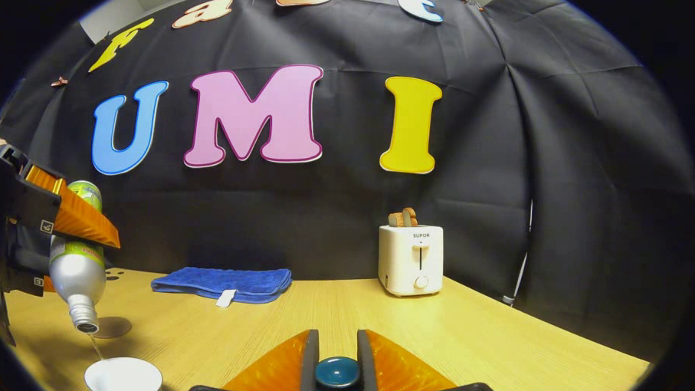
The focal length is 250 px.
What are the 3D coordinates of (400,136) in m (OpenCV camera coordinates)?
(0.140, -0.181, 0.628)

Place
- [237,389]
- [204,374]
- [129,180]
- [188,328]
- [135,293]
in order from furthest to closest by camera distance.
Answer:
1. [129,180]
2. [135,293]
3. [188,328]
4. [204,374]
5. [237,389]

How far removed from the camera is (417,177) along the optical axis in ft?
2.179

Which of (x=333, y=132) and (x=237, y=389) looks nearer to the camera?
(x=237, y=389)

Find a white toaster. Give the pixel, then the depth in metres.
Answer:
[411, 257], 0.474 metres

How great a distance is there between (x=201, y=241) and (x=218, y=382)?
52.2 cm

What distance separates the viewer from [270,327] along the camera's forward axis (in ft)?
1.085

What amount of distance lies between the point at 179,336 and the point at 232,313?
0.137m

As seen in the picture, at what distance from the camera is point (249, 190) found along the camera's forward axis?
0.608 metres

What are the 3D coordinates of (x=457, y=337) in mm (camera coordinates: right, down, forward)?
(159, 218, 266)

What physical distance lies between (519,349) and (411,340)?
0.519 ft

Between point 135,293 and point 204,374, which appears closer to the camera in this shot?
point 204,374

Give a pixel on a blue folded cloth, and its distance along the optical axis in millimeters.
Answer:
(224, 283), 525 millimeters

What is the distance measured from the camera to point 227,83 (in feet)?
1.821

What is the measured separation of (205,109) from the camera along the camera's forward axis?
0.552 meters

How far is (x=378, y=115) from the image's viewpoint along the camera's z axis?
62.1 cm

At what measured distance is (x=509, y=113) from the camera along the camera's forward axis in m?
0.561

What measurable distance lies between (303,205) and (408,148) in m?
0.327

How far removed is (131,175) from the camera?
50.8 centimetres

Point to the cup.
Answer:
(129, 385)
